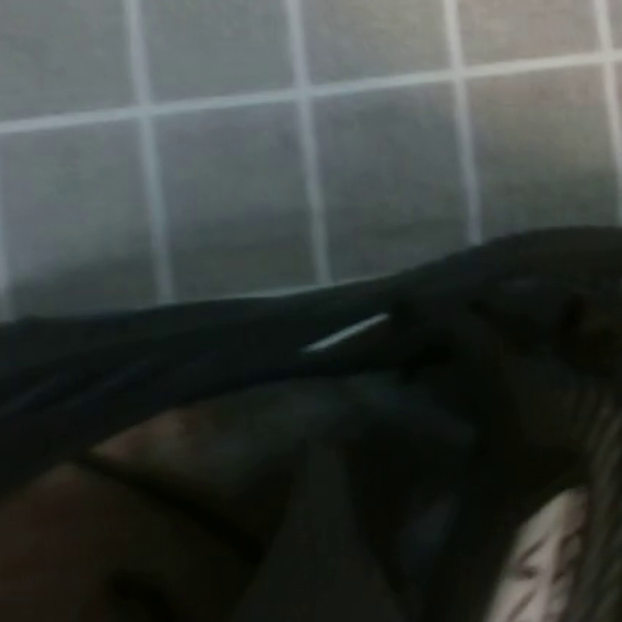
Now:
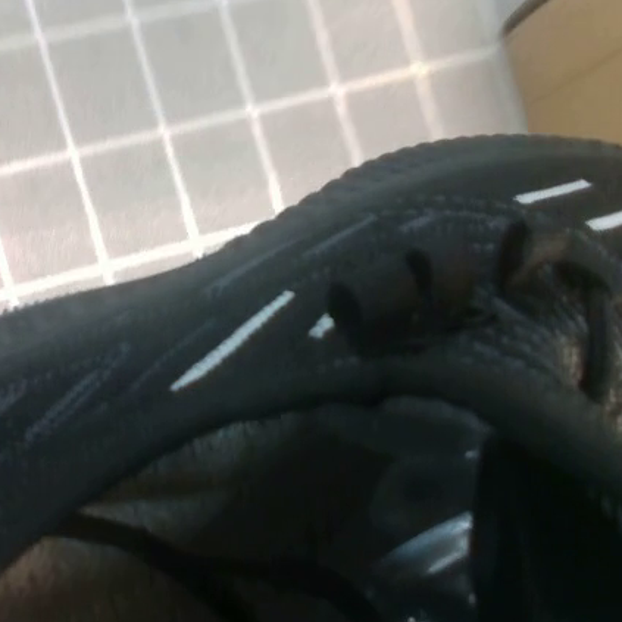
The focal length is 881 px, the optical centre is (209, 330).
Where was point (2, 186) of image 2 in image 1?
[18, 145]
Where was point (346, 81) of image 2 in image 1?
out of view
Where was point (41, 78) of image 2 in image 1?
out of view
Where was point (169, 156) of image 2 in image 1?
[305, 128]
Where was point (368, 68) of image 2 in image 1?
out of view
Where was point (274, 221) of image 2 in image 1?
[483, 279]
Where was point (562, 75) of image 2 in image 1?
out of view
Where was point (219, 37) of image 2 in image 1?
out of view
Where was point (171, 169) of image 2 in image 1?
[304, 151]
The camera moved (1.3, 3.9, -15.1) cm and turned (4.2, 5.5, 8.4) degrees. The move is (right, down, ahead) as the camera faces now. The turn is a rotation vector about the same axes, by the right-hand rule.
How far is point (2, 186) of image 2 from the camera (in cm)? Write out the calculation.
In image 1: (18, 145)
Lens distortion: small
Without the rotation = (18, 145) rotated by (-4.2, -5.5, -8.4) degrees = (-91, 244)
Disparity in x = -91 − 2 = -93 px
Pixels from centre = -91 − 209 = -300 px
Depth = (focal length × move right − pixels from centre × move ahead) ÷ disparity = (881 × 1.3 − (-300) × (-15.1)) ÷ (-93) = (1145.3 − 4530) ÷ (-93) = -3384.7 ÷ (-93) = 36.4 cm
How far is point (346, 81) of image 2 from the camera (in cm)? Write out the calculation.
In image 1: out of view, so can't triangulate
Depth by eye ≈ 39.4 cm
